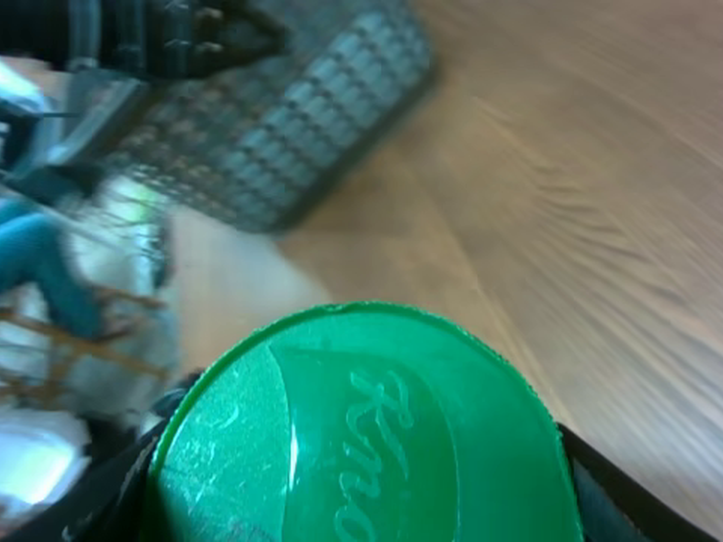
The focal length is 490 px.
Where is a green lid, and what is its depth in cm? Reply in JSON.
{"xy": [362, 429], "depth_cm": 7.1}
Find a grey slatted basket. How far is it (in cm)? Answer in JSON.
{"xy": [249, 137], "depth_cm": 54.6}
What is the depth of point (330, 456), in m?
0.069
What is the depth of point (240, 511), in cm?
6.7
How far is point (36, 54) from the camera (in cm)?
29.7
